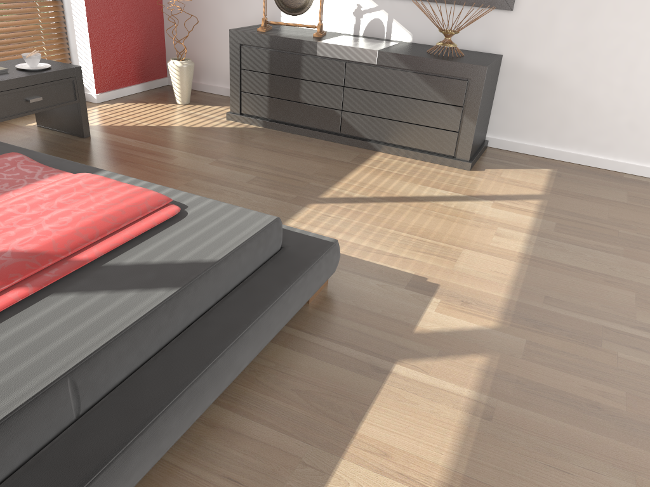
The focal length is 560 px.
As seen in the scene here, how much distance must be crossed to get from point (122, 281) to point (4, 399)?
456 mm

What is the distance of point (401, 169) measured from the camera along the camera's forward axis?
3.32 meters

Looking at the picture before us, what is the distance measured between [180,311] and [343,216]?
4.32 ft

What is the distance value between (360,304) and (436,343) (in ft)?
1.03

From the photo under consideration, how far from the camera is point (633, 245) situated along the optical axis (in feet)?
8.61

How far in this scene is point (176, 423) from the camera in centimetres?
133

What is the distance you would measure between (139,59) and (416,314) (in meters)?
3.45

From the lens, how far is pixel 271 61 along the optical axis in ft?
12.0

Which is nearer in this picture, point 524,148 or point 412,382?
point 412,382

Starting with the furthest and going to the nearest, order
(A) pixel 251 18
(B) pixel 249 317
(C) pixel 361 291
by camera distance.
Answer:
(A) pixel 251 18
(C) pixel 361 291
(B) pixel 249 317

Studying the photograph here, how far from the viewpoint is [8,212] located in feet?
5.61

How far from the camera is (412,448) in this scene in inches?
57.7

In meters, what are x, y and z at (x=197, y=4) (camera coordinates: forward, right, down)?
(4.37, -0.99, -1.86)

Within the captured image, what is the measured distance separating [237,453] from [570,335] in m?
1.22

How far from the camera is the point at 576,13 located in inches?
131

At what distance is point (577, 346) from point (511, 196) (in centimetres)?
132

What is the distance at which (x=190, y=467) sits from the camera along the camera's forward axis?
137cm

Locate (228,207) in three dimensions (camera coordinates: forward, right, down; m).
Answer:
(1.97, -0.34, -0.13)

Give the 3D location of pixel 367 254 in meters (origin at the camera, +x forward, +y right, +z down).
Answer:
(2.38, 0.18, 0.05)

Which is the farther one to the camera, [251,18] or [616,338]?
[251,18]

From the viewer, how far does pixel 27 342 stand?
1.26 m

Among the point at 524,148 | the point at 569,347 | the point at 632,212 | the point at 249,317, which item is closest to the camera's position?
the point at 249,317
